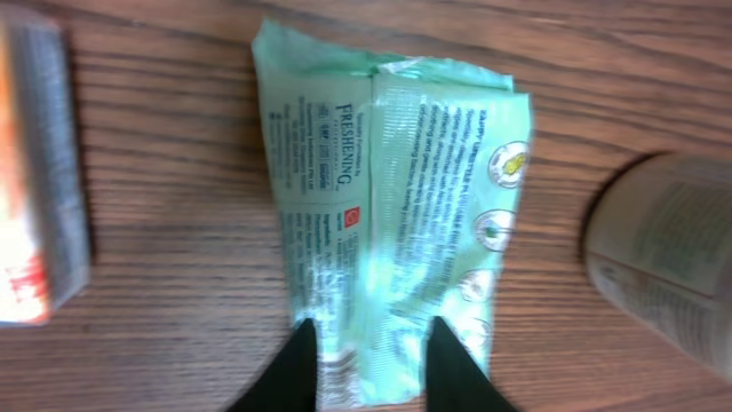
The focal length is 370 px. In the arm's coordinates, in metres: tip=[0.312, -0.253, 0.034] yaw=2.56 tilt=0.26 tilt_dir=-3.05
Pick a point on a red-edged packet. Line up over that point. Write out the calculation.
Red-edged packet: pixel (44, 235)
Spot straight below the gripper: (354, 309)
Gap right in the image: about -0.078 m
Gap up in the image: about 0.026 m
Image right, in the arm's axes = (cos(yaw), sin(yaw)) = (cos(2.56), sin(2.56)) = (-0.836, 0.549)
Image up, in the arm's axes = (-sin(yaw), cos(yaw)) = (-0.549, -0.836)
Move = gap right * image right + gap up * image up = -0.078 * (-0.836, 0.549) + 0.026 * (-0.549, -0.836) = (0.051, -0.065) m
New position = tip + move = (0.312, -0.253) + (0.051, -0.065) = (0.363, -0.318) m
Distance to move = sqrt(0.051^2 + (-0.065)^2) = 0.083 m
Lined up already (within 0.02 m)? 0.083 >= 0.02, so no
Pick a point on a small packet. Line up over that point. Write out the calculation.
Small packet: pixel (397, 131)
Spot straight below the gripper: (354, 309)
Gap right in the image: about 0.010 m
Gap up in the image: about 0.052 m
Image right, in the arm's axes = (cos(yaw), sin(yaw)) = (cos(2.56), sin(2.56)) = (-0.836, 0.549)
Image up, in the arm's axes = (-sin(yaw), cos(yaw)) = (-0.549, -0.836)
Move = gap right * image right + gap up * image up = 0.010 * (-0.836, 0.549) + 0.052 * (-0.549, -0.836) = (-0.037, -0.038) m
New position = tip + move = (0.312, -0.253) + (-0.037, -0.038) = (0.275, -0.291) m
Distance to move = sqrt((-0.037)^2 + (-0.038)^2) = 0.053 m
Lined up already (within 0.02 m)? 0.053 >= 0.02, so no
